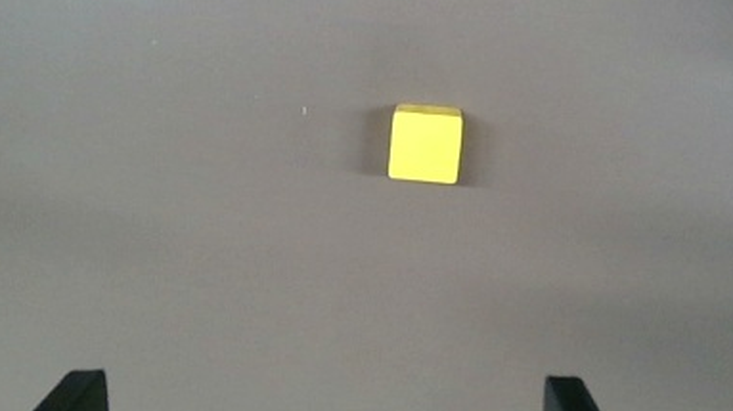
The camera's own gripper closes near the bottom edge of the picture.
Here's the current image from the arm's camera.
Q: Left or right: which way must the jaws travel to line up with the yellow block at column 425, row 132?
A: Easy: right.
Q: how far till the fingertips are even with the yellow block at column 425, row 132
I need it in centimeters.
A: About 37.3 cm.
